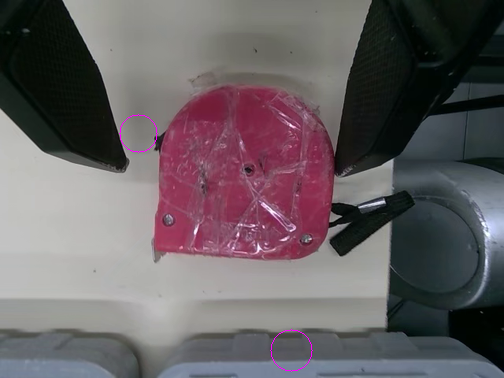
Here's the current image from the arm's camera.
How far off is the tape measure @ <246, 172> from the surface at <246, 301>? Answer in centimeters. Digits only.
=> 5.2
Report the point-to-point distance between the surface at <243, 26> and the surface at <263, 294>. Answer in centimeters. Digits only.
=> 9.6
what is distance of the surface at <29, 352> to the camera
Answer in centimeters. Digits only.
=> 10.4
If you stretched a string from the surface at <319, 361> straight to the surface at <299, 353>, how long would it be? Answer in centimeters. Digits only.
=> 0.7
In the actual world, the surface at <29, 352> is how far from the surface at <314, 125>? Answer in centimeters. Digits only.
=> 12.2
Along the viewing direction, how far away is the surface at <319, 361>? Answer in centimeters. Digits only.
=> 9.7
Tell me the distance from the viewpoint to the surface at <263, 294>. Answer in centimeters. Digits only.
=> 11.5
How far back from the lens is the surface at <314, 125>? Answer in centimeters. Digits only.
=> 9.3
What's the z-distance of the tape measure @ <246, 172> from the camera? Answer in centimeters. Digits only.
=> 9.3
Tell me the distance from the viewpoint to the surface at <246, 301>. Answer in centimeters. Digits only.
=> 11.5
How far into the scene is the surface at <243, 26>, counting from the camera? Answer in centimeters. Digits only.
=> 10.6
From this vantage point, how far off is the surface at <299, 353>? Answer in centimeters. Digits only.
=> 10.1
